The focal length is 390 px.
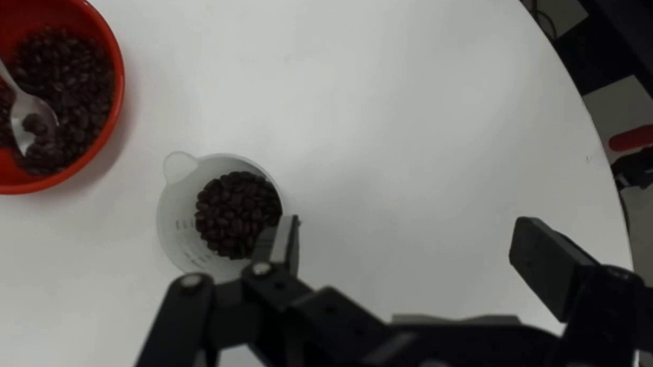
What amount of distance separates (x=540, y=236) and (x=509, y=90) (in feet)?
0.797

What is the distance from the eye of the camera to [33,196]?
34.9cm

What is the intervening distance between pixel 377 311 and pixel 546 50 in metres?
0.273

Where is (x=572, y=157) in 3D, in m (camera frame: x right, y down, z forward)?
(0.215, -0.022, 0.340)

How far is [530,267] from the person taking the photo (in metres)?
0.145

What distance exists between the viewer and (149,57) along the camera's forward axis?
35.4 centimetres

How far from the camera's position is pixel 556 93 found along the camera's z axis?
1.122 ft

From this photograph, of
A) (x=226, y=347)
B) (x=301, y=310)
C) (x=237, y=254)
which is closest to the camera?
(x=301, y=310)

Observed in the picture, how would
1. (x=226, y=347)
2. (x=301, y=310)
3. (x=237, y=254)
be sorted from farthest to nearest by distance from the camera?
(x=237, y=254), (x=226, y=347), (x=301, y=310)

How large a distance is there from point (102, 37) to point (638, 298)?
0.381m

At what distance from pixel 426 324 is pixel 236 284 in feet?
0.183

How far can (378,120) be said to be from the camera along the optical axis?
1.134 feet

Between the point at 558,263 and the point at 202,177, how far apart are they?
26.1 cm

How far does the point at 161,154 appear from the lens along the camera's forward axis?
349 mm

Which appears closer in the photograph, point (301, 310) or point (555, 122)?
point (301, 310)

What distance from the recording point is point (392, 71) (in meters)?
0.347

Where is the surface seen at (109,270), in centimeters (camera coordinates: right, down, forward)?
(-18.9, 7.6, 34.4)

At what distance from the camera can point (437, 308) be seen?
0.338 meters

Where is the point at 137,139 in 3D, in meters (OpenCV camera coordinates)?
(-0.168, -0.039, 0.350)

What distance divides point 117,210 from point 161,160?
58 mm

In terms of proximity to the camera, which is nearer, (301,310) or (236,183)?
(301,310)

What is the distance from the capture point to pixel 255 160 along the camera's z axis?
0.346 m

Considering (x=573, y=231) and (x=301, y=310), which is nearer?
(x=301, y=310)
